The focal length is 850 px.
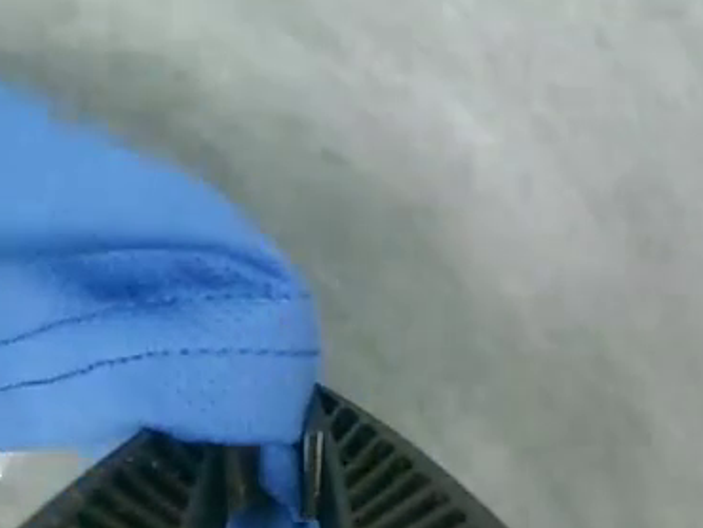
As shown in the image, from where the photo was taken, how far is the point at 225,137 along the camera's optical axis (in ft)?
0.708

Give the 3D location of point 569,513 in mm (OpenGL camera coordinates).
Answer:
(60, -69, -239)

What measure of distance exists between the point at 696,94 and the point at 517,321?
8.3 cm

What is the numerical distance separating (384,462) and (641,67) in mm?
171

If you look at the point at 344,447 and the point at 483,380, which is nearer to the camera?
the point at 344,447

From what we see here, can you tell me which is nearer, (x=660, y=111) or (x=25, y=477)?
(x=25, y=477)

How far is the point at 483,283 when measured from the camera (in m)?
0.232

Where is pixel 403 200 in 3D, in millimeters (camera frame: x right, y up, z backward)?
(14, 17, -226)

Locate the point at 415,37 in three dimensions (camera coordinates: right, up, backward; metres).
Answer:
(0.017, 0.060, -0.226)

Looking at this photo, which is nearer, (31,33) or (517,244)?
(31,33)

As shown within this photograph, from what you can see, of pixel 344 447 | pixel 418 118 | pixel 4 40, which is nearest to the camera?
pixel 344 447

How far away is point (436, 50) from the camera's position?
0.746 ft

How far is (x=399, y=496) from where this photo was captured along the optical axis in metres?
0.104

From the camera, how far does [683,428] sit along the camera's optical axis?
9.68 inches

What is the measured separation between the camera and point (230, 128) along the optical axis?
0.216 metres

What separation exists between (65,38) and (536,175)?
0.415 feet

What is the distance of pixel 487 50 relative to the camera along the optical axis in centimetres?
23.0

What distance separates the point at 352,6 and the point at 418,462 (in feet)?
0.477

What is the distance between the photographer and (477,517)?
9.9cm

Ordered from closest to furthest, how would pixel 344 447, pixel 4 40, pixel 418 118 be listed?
pixel 344 447
pixel 4 40
pixel 418 118

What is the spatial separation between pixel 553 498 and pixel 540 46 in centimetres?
12.4

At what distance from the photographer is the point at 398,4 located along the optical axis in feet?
0.738
